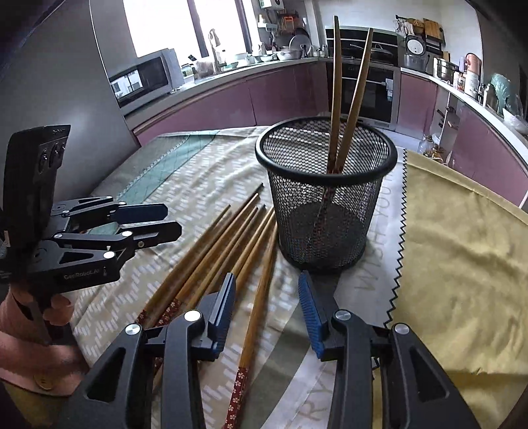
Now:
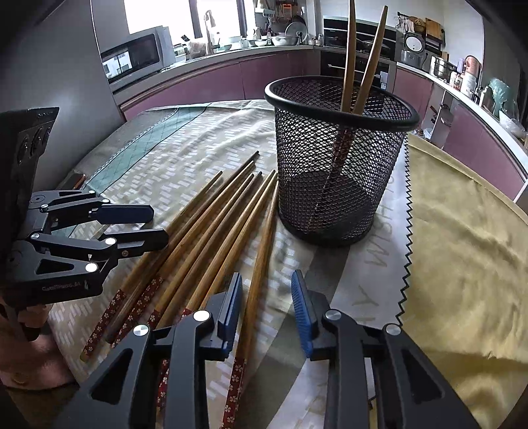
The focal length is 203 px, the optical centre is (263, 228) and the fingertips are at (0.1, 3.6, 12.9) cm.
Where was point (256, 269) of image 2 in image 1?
[258, 294]
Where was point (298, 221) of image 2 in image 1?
[294, 253]
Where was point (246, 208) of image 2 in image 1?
[251, 240]
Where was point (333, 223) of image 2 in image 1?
[325, 253]
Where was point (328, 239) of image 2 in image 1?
[320, 267]
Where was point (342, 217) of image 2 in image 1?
[333, 247]
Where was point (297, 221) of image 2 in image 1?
[293, 253]
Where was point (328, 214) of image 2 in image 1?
[320, 245]
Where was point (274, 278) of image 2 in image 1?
[273, 302]
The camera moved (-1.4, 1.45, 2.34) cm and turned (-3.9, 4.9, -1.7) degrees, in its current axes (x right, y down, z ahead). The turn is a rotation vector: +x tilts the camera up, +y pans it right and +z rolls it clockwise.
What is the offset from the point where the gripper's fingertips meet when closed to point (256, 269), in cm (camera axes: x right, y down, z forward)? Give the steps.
Match in image 1: (258, 294)
Lens distortion: small
Corrected for the turn = (258, 294) rotated by (3.9, -4.9, 1.7) degrees = (239, 279)
Shift in x = 239 − 256 = -17 px
Pixels from centre = 239 − 263 = -24 px
Depth = (focal length × move right − pixels from centre × move ahead) ÷ shift = (203 × (-1.4) − (-24) × 2.34) ÷ (-17) = (-284.2 − (-56.16)) ÷ (-17) = -228.04 ÷ (-17) = 13.4 cm
Right of the camera = (x − centre x) × depth ÷ focal length = (256 − 263) × 13.4 ÷ 203 = -0.5 cm
Down from the camera = (y − centre y) × depth ÷ focal length = (269 − 228) × 13.4 ÷ 203 = 2.7 cm
From the fingertips = (right, down, depth) − fingertips = (-0.5, 2.7, 13.4) − (0.1, 3.6, 12.9) = (-0.6, -0.9, 0.5) cm
If I closed now, would that point be between the fingertips? maybe
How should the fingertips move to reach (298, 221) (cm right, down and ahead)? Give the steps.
Match in image 1: (294, 253)
Lens distortion: small
Corrected for the turn = (294, 253) rotated by (3.9, -4.9, 1.7) degrees = (276, 240)
Shift in x = 276 − 298 = -22 px
Pixels from centre = 276 − 263 = 13 px
Depth = (focal length × move right − pixels from centre × move ahead) ÷ shift = (203 × (-1.4) − 13 × 2.34) ÷ (-22) = (-284.2 − 30.42) ÷ (-22) = -314.62 ÷ (-22) = 14.3 cm
Right of the camera = (x − centre x) × depth ÷ focal length = (298 − 263) × 14.3 ÷ 203 = 2.5 cm
Down from the camera = (y − centre y) × depth ÷ focal length = (221 − 228) × 14.3 ÷ 203 = -0.5 cm
From the fingertips = (right, down, depth) − fingertips = (2.5, -0.5, 14.3) − (0.1, 3.6, 12.9) = (2.4, -4.1, 1.4) cm
If I closed now, would that point be between the fingertips? no
